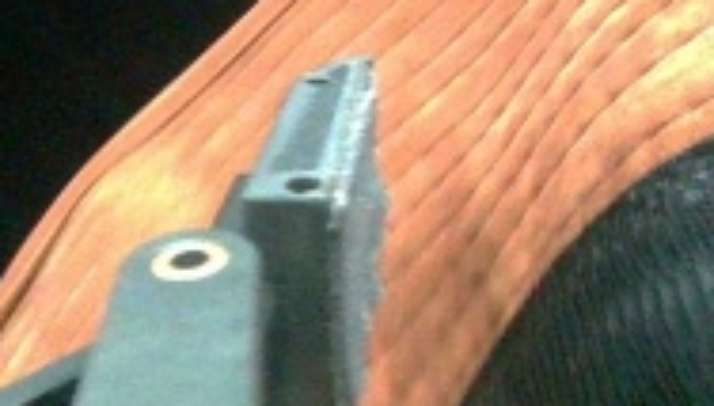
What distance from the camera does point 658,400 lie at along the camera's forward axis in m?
0.09

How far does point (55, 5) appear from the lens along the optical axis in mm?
1266

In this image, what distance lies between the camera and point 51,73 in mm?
1319

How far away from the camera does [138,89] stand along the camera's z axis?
132.0 cm
